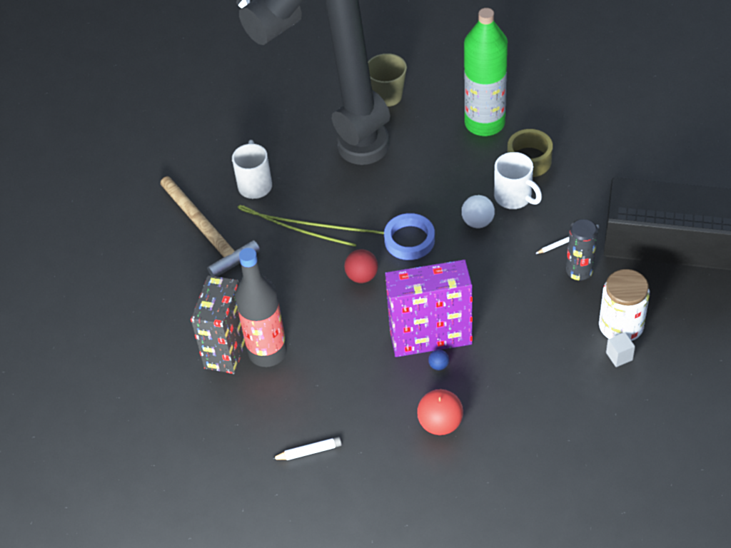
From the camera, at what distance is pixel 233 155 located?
2.857 metres

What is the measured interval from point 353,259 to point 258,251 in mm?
216

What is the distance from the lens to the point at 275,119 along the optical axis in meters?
3.040

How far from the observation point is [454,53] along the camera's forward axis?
3.133m

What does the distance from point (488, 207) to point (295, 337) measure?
473mm

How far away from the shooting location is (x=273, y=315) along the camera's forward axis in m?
2.526

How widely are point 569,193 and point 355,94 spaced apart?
49.1 centimetres

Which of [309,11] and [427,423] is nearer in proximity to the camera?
[427,423]

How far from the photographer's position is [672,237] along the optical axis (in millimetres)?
2592

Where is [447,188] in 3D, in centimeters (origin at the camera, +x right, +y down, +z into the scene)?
(17.2, -17.9, 288.6)

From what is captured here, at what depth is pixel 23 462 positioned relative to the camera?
2.541 meters

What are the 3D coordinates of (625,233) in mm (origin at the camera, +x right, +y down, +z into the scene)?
(495, -77, 2612)

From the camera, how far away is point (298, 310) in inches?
106.95

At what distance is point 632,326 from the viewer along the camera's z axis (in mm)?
2578

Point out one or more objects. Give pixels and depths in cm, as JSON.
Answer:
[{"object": "block", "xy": [620, 349], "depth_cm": 255.9}, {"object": "cup", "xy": [387, 77], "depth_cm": 306.1}]

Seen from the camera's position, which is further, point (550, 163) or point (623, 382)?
point (550, 163)

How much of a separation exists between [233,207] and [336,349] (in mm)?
435

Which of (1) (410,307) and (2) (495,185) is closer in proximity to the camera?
(1) (410,307)
